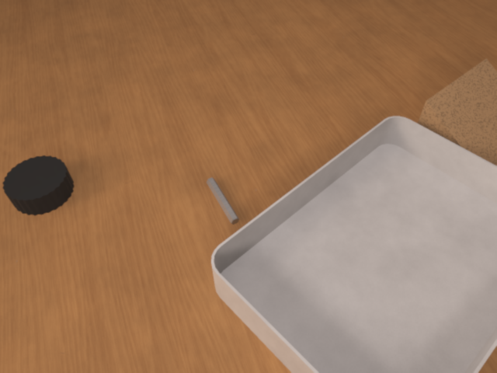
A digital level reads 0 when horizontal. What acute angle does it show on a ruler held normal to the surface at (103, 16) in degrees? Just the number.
90

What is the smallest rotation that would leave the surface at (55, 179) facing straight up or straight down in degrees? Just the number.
0

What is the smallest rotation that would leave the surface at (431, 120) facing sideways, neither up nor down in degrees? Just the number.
0

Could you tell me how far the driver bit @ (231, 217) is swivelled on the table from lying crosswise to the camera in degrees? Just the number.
63

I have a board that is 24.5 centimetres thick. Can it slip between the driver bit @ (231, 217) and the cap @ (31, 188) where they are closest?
no

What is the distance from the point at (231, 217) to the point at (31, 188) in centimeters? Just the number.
19.2

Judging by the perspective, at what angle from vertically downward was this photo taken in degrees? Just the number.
41

